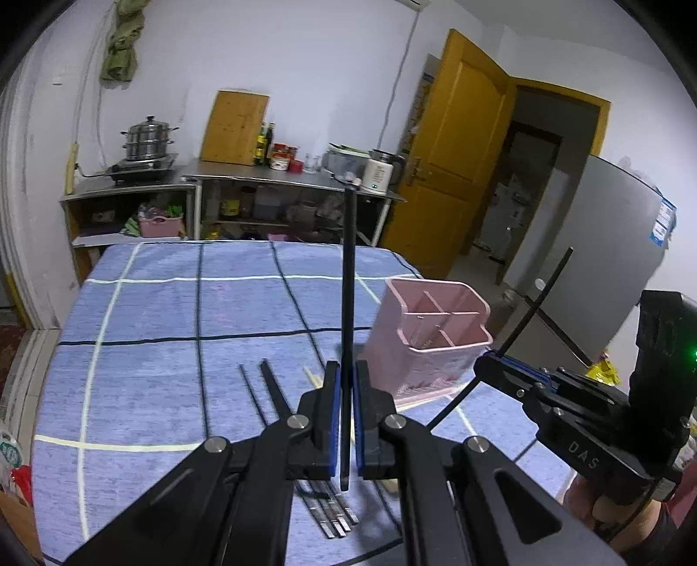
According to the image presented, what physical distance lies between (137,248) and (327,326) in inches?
17.74

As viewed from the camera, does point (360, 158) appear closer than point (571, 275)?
No

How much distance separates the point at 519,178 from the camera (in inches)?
114.67

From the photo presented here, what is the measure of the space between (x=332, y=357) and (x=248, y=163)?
1.370 metres

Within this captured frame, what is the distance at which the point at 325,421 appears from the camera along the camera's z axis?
7.9 centimetres

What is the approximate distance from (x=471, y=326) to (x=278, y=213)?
1.435 meters

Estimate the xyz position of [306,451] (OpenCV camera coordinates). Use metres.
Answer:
(-0.011, 0.045, 0.070)

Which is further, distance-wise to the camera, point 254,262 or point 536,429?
point 254,262

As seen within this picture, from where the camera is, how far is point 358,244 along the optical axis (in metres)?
1.672

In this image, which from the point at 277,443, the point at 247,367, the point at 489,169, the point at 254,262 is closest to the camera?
the point at 277,443

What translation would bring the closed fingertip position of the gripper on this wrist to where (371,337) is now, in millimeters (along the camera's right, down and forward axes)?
(36, 16, 223)

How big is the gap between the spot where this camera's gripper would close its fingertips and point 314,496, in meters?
0.184

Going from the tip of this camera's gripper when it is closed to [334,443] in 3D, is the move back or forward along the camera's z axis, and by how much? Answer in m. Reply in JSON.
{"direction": "back", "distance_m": 0.056}

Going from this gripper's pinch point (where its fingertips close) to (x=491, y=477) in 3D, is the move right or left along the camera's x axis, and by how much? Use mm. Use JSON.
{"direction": "right", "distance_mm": 37}

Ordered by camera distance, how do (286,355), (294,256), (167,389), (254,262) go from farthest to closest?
(294,256) → (254,262) → (286,355) → (167,389)

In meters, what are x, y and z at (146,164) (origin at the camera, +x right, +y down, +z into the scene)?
(-0.878, -0.595, 0.832)

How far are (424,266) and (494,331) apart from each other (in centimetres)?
79.9

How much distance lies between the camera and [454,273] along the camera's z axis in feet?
8.765

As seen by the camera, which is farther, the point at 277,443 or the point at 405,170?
the point at 405,170

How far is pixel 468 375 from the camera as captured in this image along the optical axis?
41.0 cm

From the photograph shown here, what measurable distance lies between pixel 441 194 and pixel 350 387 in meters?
1.828

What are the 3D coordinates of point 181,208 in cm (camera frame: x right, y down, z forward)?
(-75.3, -41.9, 102.3)

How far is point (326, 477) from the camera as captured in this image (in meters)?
0.067

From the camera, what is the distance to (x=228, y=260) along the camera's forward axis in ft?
1.657

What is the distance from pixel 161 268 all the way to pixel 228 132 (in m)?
1.193

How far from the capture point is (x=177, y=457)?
0.649 feet

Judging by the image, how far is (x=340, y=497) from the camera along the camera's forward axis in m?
0.217
